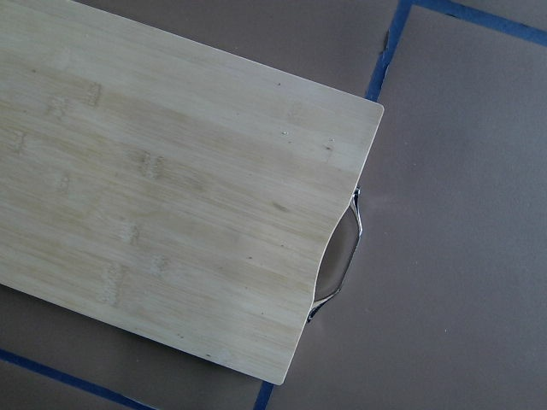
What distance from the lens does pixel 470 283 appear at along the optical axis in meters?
0.32

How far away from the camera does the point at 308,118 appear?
30.5 cm

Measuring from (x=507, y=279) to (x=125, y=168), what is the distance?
0.32 metres

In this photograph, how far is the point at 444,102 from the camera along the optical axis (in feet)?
1.01

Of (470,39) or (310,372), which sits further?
(310,372)

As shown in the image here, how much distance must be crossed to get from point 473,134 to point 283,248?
174mm

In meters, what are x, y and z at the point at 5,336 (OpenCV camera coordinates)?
(-0.239, 0.119, 0.350)

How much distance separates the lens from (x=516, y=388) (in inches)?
12.87

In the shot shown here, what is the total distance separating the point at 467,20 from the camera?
30.1cm

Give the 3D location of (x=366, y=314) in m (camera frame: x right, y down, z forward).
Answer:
(0.076, 0.092, 0.328)

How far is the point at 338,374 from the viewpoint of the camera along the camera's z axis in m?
0.34

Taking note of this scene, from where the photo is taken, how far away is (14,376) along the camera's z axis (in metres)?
0.35

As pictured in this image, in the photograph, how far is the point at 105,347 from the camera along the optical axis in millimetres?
344

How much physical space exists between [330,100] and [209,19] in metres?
0.12

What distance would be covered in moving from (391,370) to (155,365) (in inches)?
7.91

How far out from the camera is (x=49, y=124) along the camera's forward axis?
31.7 cm

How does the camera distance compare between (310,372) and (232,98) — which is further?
(310,372)

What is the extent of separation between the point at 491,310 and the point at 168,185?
0.919 feet

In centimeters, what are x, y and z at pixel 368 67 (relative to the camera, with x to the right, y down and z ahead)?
(7.4, -10.6, 30.9)

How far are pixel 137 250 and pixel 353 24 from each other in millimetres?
248
